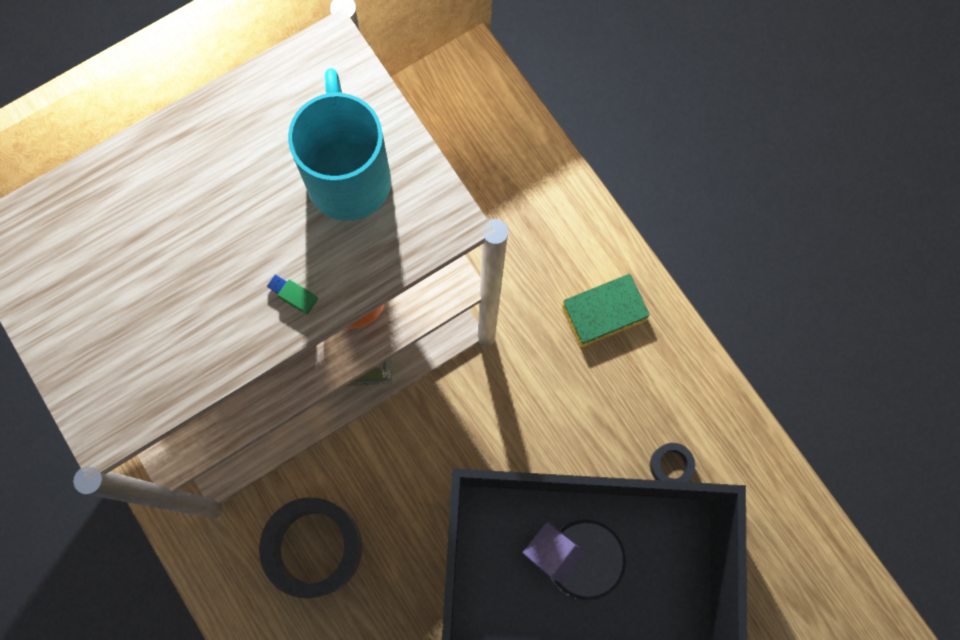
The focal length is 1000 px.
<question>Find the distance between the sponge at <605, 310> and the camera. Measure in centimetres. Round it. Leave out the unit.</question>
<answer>116</answer>
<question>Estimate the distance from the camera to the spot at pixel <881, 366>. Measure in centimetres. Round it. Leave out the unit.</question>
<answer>194</answer>
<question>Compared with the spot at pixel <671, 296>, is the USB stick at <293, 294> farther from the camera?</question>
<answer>No</answer>
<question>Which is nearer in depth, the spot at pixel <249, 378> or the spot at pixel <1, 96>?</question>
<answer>spot at pixel <249, 378></answer>
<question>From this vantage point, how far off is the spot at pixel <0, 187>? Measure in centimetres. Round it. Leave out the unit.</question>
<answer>98</answer>
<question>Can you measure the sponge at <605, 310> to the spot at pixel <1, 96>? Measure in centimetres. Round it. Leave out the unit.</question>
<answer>151</answer>
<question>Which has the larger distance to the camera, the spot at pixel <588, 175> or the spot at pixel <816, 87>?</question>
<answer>spot at pixel <816, 87></answer>
